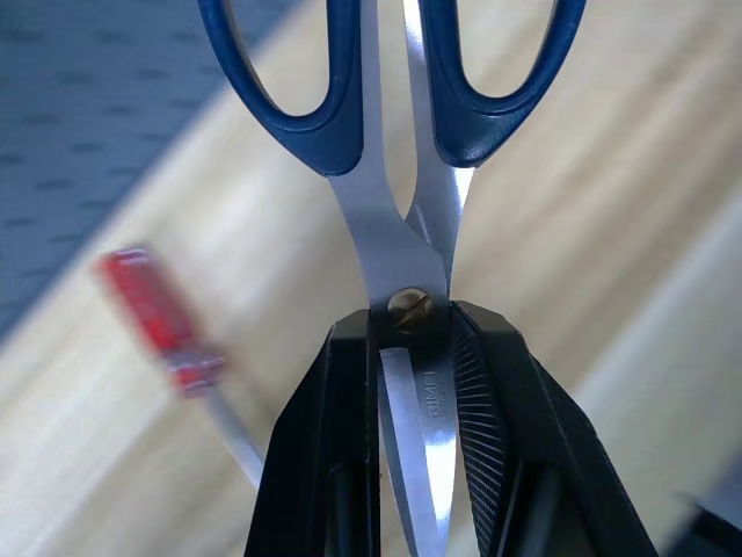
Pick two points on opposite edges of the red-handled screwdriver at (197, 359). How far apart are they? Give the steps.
True size ≈ 2.5 cm
Endpoints: (172, 377), (214, 348)
Apparent size = √((214 − 172)² + (377 − 348)²) = 51 px
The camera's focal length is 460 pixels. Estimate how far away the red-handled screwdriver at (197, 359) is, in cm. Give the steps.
Distance from the camera = focal length × true size / apparent size = 460 × 2.5 / 51 = 22.5 cm
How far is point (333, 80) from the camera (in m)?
0.08
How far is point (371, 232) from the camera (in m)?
0.09
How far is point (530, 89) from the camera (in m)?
0.08
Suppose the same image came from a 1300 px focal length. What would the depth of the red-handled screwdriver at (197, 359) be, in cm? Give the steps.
Distance from the camera = focal length × true size / apparent size = 1300 × 2.5 / 51 = 63.7 cm
